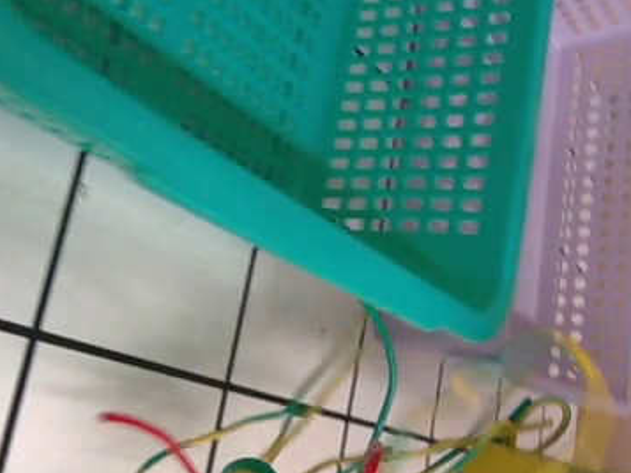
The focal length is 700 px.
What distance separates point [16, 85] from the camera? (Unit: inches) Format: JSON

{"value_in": 5.0}

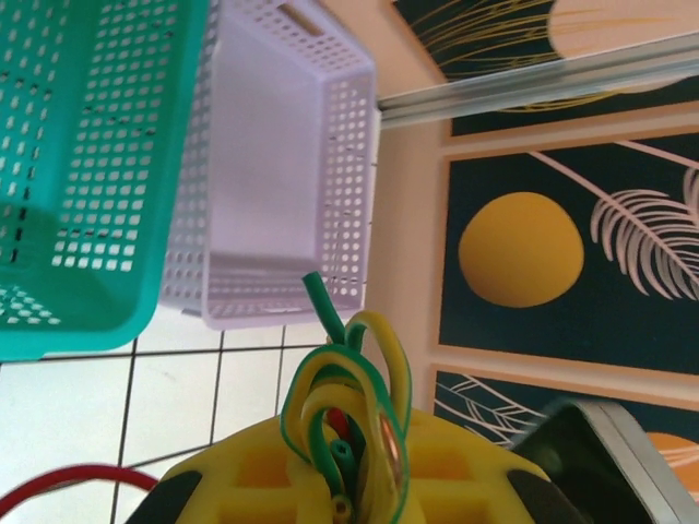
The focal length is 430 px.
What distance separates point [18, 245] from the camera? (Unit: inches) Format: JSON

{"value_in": 12.0}

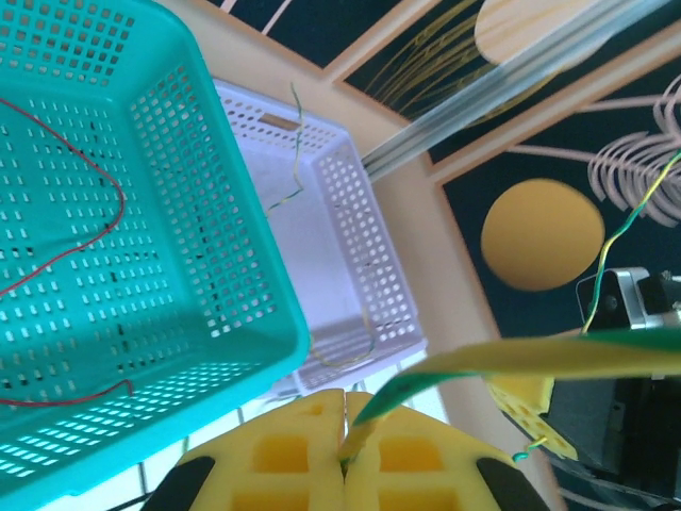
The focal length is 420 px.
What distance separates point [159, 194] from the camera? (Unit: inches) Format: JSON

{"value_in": 16.2}

